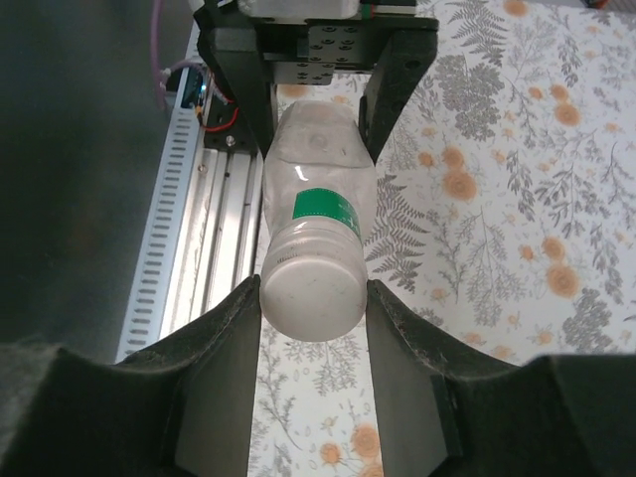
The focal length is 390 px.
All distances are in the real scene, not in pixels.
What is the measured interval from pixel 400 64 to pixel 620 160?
1.765 ft

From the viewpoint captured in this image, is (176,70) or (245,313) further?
(176,70)

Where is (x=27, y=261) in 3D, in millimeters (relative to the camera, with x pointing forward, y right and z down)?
(434, -328, 28)

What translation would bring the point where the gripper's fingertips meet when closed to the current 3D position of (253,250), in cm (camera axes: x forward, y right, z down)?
(31.6, -7.7, -0.3)

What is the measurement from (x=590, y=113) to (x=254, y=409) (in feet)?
2.275

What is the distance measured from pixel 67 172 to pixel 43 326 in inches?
7.36

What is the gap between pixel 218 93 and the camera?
52.5 centimetres

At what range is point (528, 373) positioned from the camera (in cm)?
3.4

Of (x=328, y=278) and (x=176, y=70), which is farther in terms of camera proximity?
(x=176, y=70)

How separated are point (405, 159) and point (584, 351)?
0.316m

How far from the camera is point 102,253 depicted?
0.449 m

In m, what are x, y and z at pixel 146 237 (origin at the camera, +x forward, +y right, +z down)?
(0.460, -0.205, 0.000)

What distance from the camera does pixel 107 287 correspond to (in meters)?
0.436

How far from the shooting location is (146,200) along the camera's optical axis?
47.6cm

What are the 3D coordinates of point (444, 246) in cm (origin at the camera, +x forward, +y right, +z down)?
(48.6, 15.5, 1.2)

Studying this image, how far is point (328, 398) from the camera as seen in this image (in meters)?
0.414

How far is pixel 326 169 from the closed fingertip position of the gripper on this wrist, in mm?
67

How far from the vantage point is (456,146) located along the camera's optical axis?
0.539 meters

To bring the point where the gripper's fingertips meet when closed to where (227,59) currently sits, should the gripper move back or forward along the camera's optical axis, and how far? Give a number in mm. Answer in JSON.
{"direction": "forward", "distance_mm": 33}

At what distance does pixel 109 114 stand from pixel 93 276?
221mm

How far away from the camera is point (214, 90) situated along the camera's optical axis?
53.0 cm

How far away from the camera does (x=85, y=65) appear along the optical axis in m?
0.513

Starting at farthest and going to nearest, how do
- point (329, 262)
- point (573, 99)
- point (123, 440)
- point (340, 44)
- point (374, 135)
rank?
point (573, 99) → point (374, 135) → point (340, 44) → point (329, 262) → point (123, 440)

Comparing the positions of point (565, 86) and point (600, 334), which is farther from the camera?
point (565, 86)

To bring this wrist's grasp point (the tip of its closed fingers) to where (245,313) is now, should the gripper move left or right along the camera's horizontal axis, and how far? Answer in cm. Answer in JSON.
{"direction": "left", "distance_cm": 1.9}

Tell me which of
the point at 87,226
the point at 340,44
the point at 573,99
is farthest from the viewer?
the point at 573,99

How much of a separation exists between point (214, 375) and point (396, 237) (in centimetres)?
45.5
